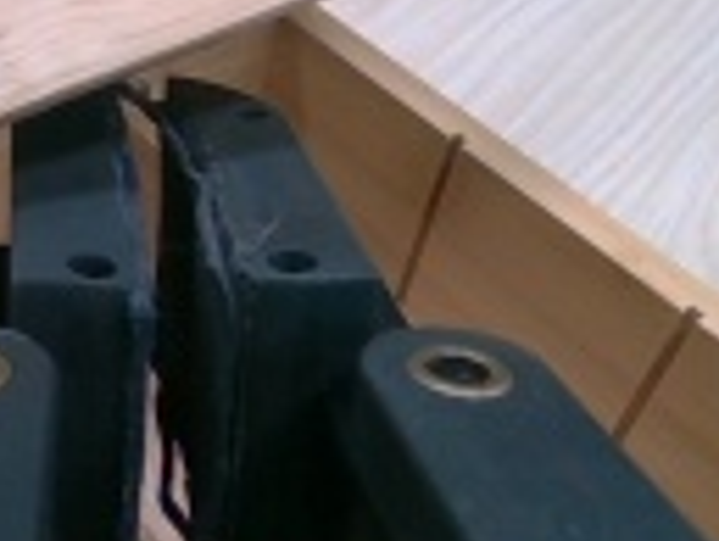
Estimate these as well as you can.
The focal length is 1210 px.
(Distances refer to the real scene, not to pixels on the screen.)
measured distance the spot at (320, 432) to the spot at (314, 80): 10.9 inches
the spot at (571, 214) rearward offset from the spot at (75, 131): 8.7 inches
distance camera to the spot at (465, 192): 13.2 inches
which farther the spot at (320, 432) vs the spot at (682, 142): The spot at (682, 142)
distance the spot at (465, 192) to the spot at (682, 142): 6.7 inches
